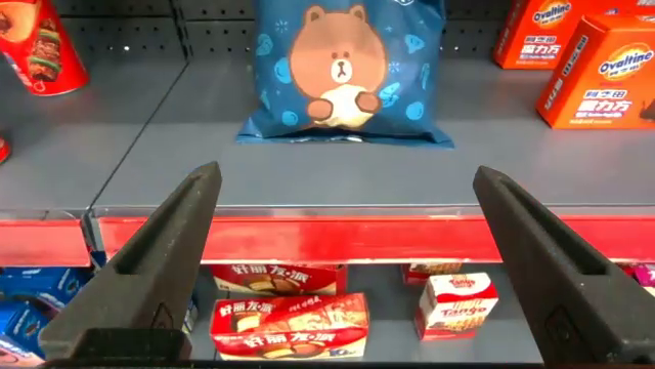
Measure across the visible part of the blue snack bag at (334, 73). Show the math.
Real size: about 16.7 cm
Edges: (255, 73), (435, 73)
Apparent size = 435 - 255 = 180 px
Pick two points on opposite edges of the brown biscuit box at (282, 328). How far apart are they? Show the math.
Real size: about 23.4 cm
Edges: (210, 332), (367, 325)
Apparent size = sqrt((367 - 210)^2 + (332 - 325)^2) = 157 px
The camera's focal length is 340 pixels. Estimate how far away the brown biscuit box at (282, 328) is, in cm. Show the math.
Distance = focal length * real size / apparent size = 340 * 23.4 / 157 = 50.7 cm
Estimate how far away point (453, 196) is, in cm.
28.6
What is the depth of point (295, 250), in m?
0.279
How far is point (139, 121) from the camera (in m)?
0.363
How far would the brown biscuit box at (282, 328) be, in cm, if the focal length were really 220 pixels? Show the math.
Distance = focal length * real size / apparent size = 220 * 23.4 / 157 = 32.8 cm
